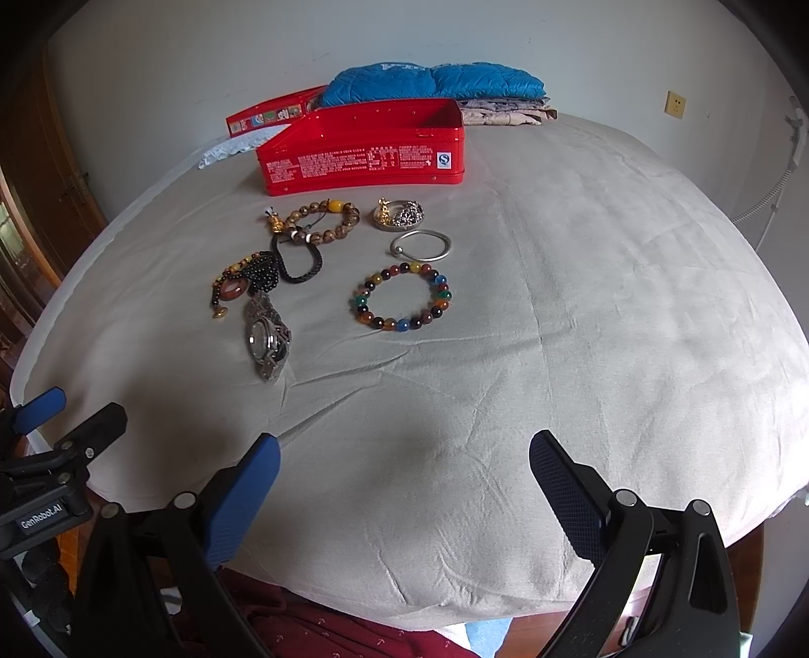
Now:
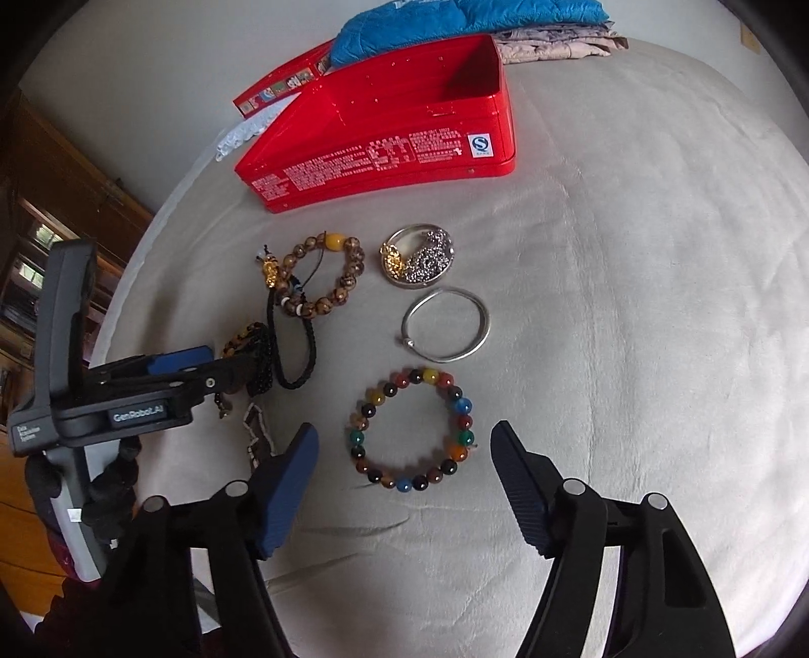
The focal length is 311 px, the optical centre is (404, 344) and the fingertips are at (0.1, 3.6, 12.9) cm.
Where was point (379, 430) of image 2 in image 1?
[378, 297]
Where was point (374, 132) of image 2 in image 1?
[376, 141]
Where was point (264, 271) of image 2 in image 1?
[270, 222]
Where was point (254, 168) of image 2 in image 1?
[275, 151]
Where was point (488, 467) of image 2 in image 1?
[464, 313]
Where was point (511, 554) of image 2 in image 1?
[498, 367]
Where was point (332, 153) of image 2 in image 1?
[341, 151]
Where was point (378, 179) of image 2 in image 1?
[366, 177]
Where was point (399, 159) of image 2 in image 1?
[387, 163]
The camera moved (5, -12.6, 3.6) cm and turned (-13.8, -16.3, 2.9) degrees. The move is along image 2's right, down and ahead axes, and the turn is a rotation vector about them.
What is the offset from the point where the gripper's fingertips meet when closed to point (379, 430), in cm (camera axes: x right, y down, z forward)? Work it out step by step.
Same point in image 1: (378, 297)
Lens distortion: small
Without the rotation = (378, 297) rotated by (13.8, 16.3, -2.9) degrees = (464, 213)
Disparity in y = 213 - 430 = -217 px
Pixels from centre = 213 - 344 = -131 px
Depth = (focal length · move down - pixels from centre · move ahead) / disparity = (311 · (-12.6) - (-131) · 3.6) / (-217) = (-3918.6 - (-471.6)) / (-217) = -3447 / (-217) = 15.9 cm
Right of the camera = (x - centre x) · depth / focal length = (379 - 404) · 15.9 / 311 = -1.3 cm
Down from the camera = (y - centre y) · depth / focal length = (430 - 344) · 15.9 / 311 = 4.4 cm
From the fingertips = (right, down, depth) - fingertips = (-1.3, 4.4, 15.9) - (0.1, 3.6, 12.9) = (-1.4, 0.8, 3.0) cm
Between the fingers? no
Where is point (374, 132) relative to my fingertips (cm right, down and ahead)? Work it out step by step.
Same point in image 1: (376, 141)
Lens distortion: too large to triangulate
Estimated depth ≈ 18.1 cm
Right of the camera ≈ -2.1 cm
Down from the camera ≈ -14.9 cm
From the fingertips = (right, down, depth) - fingertips = (-2.1, -14.9, 18.1) - (0.1, 3.6, 12.9) = (-2.2, -18.5, 5.2) cm
Between the fingers? no
